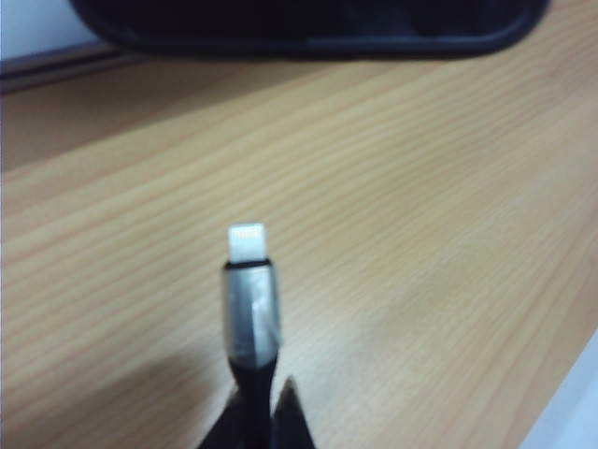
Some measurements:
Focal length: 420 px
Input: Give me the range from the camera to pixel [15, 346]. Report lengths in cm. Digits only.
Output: 10.4
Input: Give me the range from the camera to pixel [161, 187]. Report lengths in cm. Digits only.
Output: 13.1
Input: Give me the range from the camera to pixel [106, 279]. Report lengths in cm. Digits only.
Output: 11.8
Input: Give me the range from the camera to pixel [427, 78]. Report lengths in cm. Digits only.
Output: 20.9
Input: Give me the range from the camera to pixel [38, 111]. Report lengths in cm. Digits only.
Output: 11.8
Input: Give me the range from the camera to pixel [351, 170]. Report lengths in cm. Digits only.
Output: 17.1
